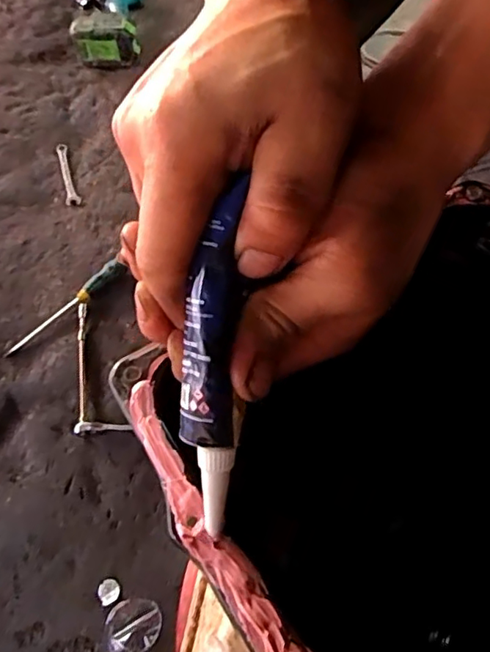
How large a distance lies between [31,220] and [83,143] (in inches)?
8.52

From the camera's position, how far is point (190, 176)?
0.179 m

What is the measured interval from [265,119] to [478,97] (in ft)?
0.252

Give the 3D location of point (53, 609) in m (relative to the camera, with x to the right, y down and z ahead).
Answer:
(-0.252, 0.375, 0.747)

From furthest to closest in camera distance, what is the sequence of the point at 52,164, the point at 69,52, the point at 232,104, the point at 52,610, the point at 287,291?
1. the point at 69,52
2. the point at 52,164
3. the point at 52,610
4. the point at 287,291
5. the point at 232,104

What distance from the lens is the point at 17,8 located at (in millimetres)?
1398

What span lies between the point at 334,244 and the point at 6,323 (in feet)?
2.880

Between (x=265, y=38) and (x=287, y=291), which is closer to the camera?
(x=265, y=38)

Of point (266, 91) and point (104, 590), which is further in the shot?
point (104, 590)

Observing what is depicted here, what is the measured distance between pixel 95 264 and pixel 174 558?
51.1 cm

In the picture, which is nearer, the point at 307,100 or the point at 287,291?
the point at 307,100

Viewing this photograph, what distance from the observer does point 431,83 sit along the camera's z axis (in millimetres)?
199

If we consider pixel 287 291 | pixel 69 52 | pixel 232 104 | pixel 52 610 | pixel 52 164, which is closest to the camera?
pixel 232 104

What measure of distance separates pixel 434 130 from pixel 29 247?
0.955 metres

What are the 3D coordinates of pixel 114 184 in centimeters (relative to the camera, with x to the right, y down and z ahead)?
(-24.6, -26.7, 108.2)

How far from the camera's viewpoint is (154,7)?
1.415m

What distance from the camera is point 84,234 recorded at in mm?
1037

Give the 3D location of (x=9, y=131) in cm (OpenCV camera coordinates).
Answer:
(-48.3, -39.9, 117.8)

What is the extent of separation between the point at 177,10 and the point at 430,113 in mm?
1424

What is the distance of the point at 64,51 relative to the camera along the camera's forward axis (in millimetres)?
1316

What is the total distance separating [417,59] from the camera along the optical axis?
0.677 feet

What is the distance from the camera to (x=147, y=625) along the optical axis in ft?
2.373

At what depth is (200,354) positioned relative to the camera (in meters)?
0.198
